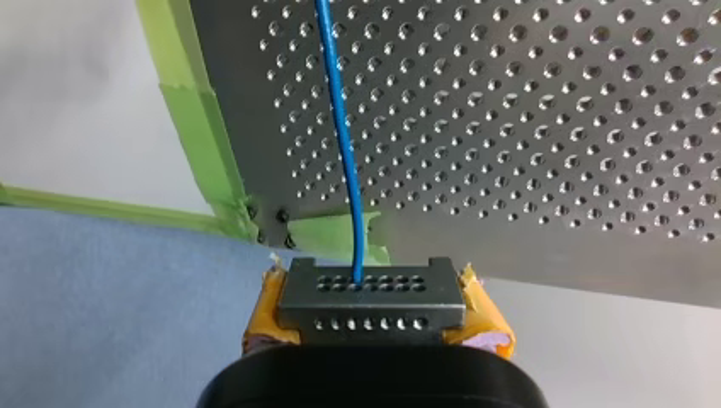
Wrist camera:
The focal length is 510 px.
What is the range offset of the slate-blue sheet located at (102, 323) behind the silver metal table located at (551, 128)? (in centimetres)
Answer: About 29.0 centimeters further away.
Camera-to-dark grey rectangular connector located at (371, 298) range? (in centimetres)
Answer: That's 11.5 centimeters.
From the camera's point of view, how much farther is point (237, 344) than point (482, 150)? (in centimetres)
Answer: It's 25.9 centimeters deeper.
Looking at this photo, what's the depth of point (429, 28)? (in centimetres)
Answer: The depth is 28.4 centimeters.
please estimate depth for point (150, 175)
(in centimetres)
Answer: Looks like 44.1 centimeters.
